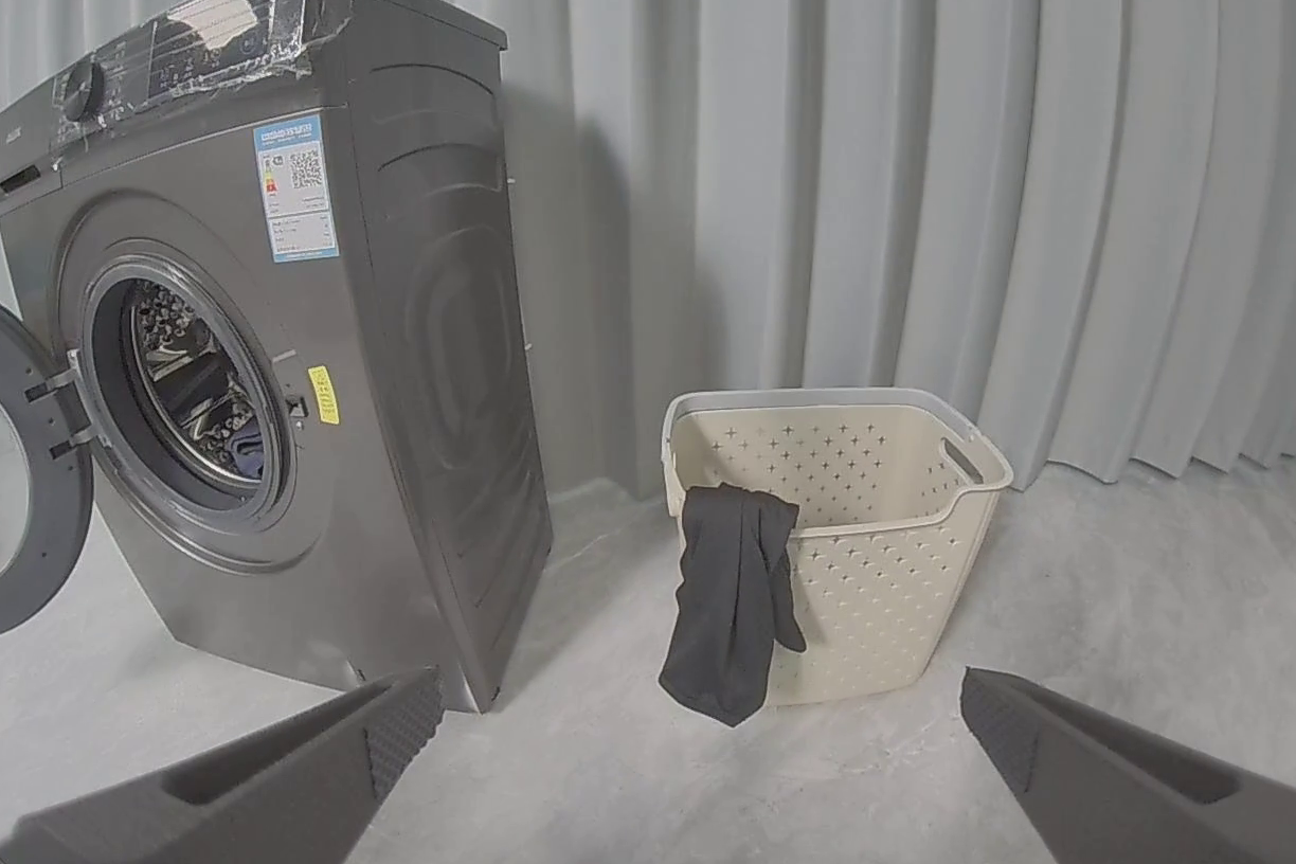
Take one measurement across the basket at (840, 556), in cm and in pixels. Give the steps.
Physical size ≈ 41.3 cm
Edges: (835, 390), (846, 697)
Size in pixels = √((846 − 835)² + (697 − 390)²) = 307 px
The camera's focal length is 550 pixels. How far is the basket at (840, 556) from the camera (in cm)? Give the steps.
Distance from the camera = focal length × physical size / size in pixels = 550 × 41.3 / 307 = 74.0 cm
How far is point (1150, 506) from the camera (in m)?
1.012
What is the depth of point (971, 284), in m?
0.901
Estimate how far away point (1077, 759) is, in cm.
6.3
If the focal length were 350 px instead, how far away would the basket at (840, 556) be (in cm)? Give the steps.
Distance from the camera = focal length × physical size / size in pixels = 350 × 41.3 / 307 = 47.1 cm
